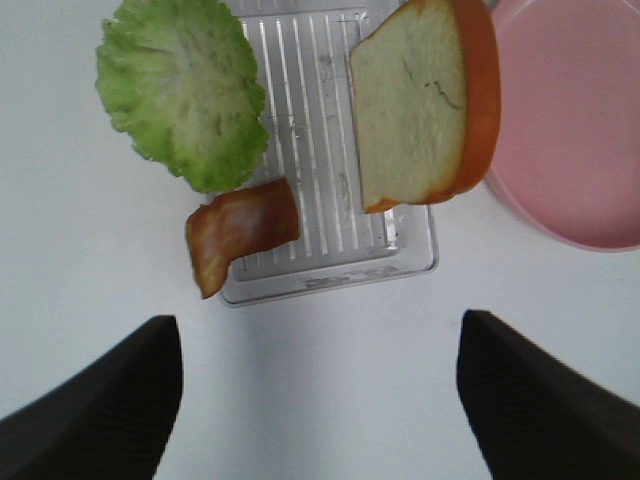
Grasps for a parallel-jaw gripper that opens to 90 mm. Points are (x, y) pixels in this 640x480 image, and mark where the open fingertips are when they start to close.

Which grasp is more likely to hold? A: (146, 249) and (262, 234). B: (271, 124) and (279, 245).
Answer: A

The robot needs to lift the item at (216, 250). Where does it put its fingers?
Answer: [[171, 251], [239, 241]]

